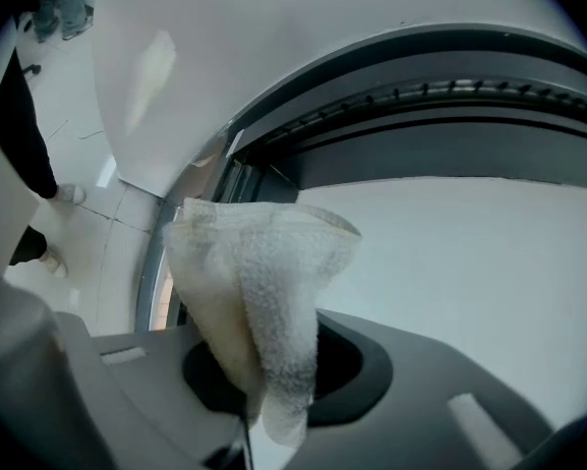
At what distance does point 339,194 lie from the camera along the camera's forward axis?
0.15 metres

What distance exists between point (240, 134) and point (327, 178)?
0.11 metres

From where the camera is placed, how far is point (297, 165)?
142 mm

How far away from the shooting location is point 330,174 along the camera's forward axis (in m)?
0.14

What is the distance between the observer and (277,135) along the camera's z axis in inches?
4.50

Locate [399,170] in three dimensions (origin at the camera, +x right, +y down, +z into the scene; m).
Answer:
(0.090, -0.055, 0.110)

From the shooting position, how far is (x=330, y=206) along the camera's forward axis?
151 millimetres

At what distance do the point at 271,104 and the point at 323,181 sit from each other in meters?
0.10

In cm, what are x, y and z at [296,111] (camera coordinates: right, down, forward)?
(0.2, -9.3, 9.8)

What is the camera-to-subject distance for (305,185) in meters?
0.17

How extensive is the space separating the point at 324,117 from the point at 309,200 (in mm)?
88

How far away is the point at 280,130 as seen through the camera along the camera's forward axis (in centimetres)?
10.9

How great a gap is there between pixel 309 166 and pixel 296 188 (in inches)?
1.52

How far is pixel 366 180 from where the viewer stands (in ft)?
0.44

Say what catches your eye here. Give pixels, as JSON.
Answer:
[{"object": "cloth", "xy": [258, 304]}]
